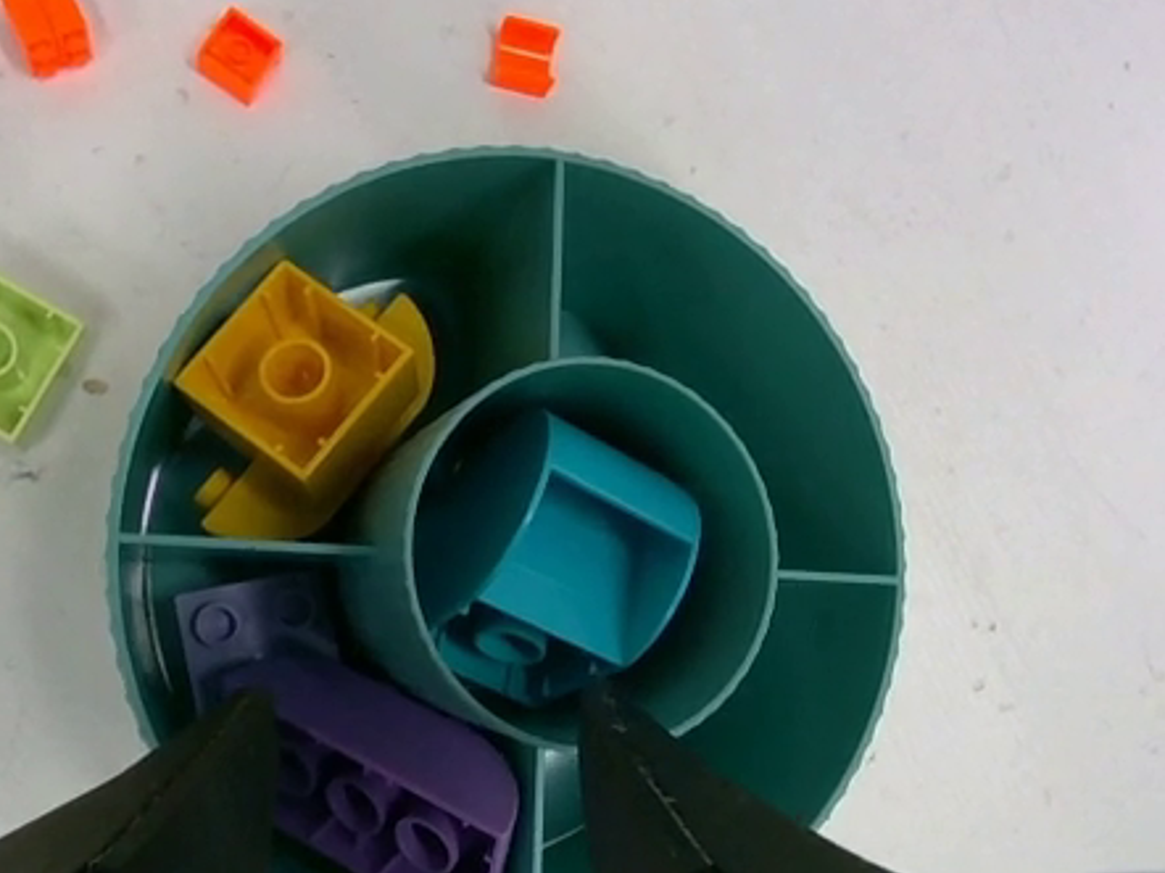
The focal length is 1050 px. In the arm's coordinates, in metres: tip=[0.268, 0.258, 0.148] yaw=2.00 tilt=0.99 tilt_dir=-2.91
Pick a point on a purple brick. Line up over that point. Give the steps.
Purple brick: at (243, 621)
Spot straight below the gripper: (365, 699)
Gap right in the picture ≈ -0.022 m
Gap up in the picture ≈ 0.015 m
Picture right, in the arm's axes = (cos(yaw), sin(yaw)) = (cos(2.00), sin(2.00)) = (-0.416, 0.909)
Picture up, in the arm's axes = (-sin(yaw), cos(yaw)) = (-0.909, -0.416)
Move = gap right × picture right + gap up × picture up = -0.022 × (-0.416, 0.909) + 0.015 × (-0.909, -0.416) = (-0.004, -0.026) m
New position = tip + move = (0.268, 0.258) + (-0.004, -0.026) = (0.264, 0.232) m
Length of the move = √((-0.004)² + (-0.026)²) = 0.026 m
Lined up already (within 0.02 m)? 0.026 ≥ 0.02, so no
